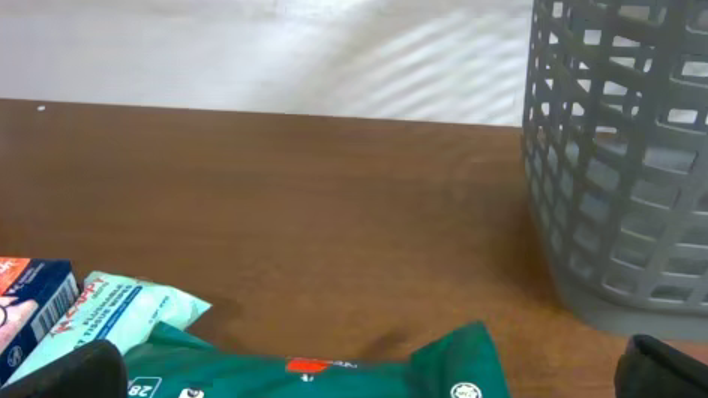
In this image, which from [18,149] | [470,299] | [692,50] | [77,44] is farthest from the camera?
[77,44]

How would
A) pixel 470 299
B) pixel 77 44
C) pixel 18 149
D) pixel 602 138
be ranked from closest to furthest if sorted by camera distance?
pixel 602 138
pixel 470 299
pixel 18 149
pixel 77 44

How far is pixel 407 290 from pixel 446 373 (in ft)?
0.45

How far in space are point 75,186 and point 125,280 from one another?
8.62 inches

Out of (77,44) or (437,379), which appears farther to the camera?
(77,44)

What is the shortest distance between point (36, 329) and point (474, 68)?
49.4cm

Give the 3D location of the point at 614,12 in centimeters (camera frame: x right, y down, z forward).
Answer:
(12.4, -8.8, 22.2)

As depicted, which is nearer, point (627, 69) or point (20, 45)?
point (627, 69)

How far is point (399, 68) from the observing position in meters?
0.59

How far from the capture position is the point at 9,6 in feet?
1.95

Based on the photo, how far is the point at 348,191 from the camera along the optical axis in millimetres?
472

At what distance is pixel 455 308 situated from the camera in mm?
343

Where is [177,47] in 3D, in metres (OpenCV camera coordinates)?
(-0.213, -0.184, 0.600)

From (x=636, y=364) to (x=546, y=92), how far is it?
28.9 centimetres

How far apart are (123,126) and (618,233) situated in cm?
54.4

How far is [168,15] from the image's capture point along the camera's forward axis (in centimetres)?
58.0

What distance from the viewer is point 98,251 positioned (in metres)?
0.39

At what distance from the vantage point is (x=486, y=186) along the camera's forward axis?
483mm

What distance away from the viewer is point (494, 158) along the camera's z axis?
0.53m

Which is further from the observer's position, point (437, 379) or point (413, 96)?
point (413, 96)

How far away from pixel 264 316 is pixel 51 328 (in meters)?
0.12

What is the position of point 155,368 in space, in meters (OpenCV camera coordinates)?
(-0.091, 0.078, 0.229)

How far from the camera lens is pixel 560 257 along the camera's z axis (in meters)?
0.33
